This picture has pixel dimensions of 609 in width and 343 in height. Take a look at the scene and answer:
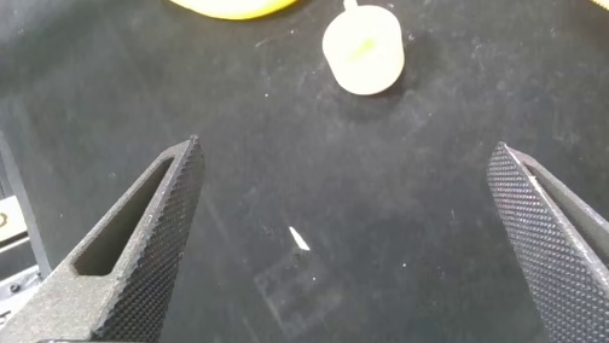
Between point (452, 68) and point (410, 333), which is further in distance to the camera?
point (452, 68)

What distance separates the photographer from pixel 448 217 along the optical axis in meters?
0.250

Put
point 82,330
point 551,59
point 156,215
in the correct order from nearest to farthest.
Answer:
point 82,330 → point 156,215 → point 551,59

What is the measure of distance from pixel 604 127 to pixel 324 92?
7.56 inches

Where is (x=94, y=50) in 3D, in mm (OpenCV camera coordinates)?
(-226, -131, 427)

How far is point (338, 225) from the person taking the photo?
27.3 centimetres

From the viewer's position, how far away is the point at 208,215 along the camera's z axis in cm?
31.1

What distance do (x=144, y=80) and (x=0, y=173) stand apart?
0.223m

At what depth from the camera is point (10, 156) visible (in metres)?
0.417

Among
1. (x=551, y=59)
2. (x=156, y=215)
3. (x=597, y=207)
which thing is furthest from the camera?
(x=551, y=59)

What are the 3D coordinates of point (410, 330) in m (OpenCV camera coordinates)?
(0.064, 0.096, 0.235)

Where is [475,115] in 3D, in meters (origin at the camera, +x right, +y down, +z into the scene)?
(0.119, -0.039, 0.268)

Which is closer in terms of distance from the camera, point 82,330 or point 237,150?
point 82,330

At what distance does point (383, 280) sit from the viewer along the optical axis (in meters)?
0.251

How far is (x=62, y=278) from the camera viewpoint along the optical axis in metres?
0.086

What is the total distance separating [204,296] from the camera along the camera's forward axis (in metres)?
0.289

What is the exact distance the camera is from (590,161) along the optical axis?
0.234 m

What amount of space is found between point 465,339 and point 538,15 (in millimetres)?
231

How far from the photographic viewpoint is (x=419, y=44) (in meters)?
0.302

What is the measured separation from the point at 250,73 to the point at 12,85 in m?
0.305

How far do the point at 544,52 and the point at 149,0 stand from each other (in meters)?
0.385

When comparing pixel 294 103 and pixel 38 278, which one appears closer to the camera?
pixel 294 103
